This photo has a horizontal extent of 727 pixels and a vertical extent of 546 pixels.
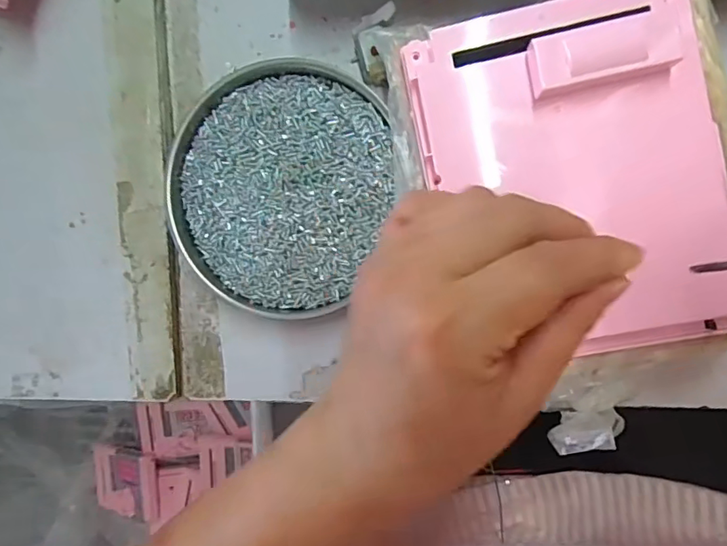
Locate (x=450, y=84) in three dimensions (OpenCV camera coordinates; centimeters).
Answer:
(3.9, -8.5, 23.5)

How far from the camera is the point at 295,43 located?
0.987 ft

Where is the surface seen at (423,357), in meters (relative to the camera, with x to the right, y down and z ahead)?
(0.018, 0.024, 0.152)

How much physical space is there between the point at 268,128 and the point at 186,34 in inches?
3.18

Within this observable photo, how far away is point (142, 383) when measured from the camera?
1.057ft

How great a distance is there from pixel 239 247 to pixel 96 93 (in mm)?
128

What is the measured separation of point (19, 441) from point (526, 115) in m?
1.20

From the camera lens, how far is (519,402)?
0.17 m

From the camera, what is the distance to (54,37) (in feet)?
1.04

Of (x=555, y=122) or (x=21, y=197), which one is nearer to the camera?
(x=555, y=122)

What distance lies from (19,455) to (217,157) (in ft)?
3.49

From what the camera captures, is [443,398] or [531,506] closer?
[443,398]

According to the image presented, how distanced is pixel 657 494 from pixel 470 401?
23.5 cm

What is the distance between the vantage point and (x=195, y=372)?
326mm

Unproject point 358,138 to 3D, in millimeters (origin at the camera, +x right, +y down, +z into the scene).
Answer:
(-2, -73, 284)

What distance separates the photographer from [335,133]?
288mm

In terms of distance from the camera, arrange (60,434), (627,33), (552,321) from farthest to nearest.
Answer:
(60,434)
(627,33)
(552,321)

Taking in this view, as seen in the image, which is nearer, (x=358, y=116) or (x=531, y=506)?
(x=358, y=116)

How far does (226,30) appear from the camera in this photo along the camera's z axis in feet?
1.01

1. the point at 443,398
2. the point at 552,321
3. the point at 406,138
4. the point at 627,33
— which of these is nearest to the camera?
the point at 443,398

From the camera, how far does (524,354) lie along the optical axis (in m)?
0.17

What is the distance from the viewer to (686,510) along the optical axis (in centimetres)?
30.8

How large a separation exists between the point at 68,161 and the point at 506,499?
1.140ft
